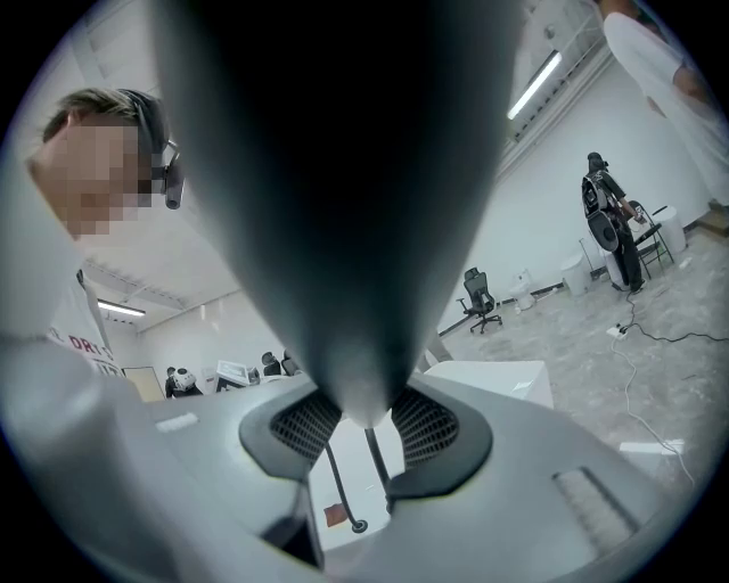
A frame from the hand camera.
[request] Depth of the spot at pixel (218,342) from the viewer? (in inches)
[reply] 109.7 in
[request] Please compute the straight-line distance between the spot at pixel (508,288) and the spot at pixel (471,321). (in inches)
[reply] 45.5 in
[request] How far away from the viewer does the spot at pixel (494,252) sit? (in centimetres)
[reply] 330.9 cm
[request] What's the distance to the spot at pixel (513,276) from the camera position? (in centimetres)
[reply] 306.4 cm
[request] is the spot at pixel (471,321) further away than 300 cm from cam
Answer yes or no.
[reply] yes
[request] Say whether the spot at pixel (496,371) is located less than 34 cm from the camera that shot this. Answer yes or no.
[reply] no
